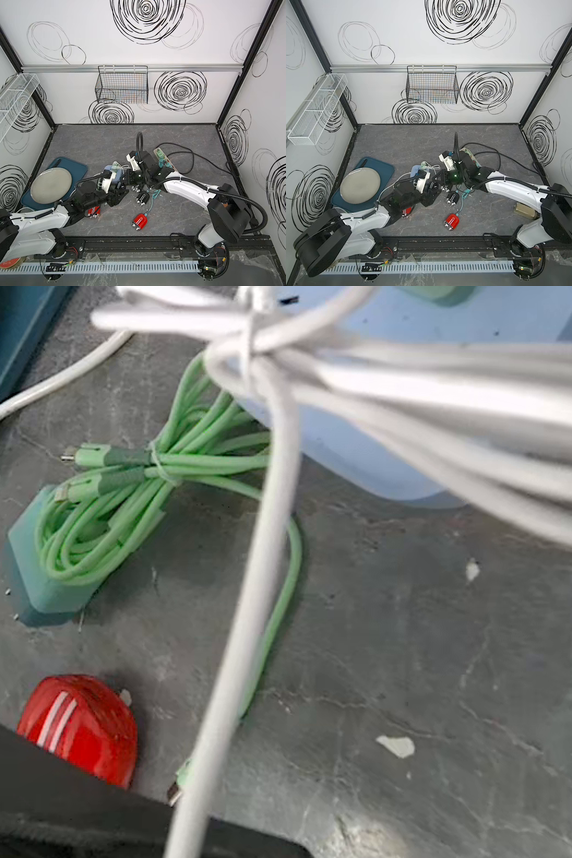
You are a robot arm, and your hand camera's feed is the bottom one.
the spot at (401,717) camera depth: 237 millimeters
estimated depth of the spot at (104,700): 286 millimeters
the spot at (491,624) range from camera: 224 millimeters
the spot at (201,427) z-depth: 253 millimeters
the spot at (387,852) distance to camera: 239 millimeters
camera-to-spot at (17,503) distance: 343 millimeters
